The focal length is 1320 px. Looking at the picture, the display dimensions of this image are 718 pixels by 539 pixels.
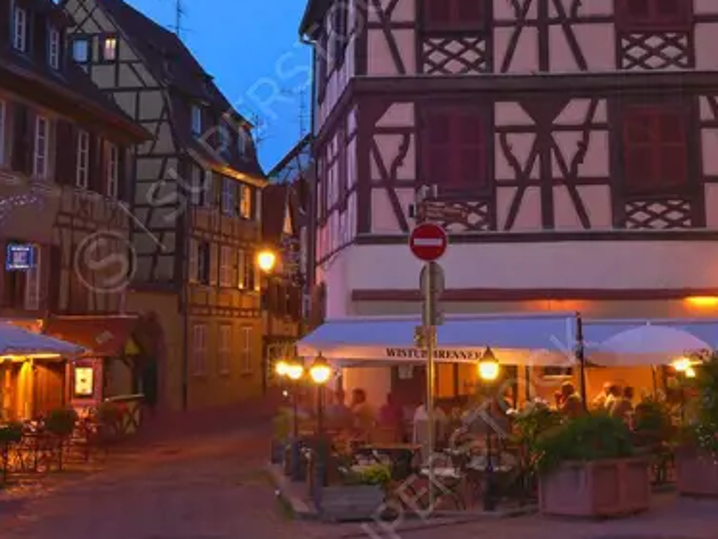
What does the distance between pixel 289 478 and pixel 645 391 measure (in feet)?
35.1

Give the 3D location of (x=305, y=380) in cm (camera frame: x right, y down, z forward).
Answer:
(-113, 235, 2890)

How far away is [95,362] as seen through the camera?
101 ft

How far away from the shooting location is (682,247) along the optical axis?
26502 mm

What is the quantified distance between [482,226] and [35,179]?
32.1ft

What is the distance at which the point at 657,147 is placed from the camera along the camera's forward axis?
26656 millimetres

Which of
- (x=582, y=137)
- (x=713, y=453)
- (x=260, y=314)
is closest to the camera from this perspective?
(x=713, y=453)

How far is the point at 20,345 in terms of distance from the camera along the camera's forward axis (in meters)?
19.1

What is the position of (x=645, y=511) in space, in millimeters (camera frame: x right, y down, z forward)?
(3443, 2871, 15973)

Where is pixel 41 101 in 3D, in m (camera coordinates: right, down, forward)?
(-6.98, -3.74, 29.36)

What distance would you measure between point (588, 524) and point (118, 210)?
71.0 ft

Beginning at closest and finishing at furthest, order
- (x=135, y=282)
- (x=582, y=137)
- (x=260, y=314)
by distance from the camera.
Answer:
(x=582, y=137) < (x=135, y=282) < (x=260, y=314)

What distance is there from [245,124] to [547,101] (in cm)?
2345

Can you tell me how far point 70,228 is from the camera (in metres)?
30.9

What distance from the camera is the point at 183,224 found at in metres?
41.1

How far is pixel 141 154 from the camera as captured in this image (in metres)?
40.7

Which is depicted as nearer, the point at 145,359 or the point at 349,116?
the point at 349,116

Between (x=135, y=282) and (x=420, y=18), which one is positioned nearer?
(x=420, y=18)

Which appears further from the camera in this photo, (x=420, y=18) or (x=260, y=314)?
(x=260, y=314)

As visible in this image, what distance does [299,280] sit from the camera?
53.2 meters

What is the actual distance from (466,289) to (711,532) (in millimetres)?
12906

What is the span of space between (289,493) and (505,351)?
3.63 meters

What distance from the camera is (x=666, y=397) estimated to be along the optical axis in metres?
23.3
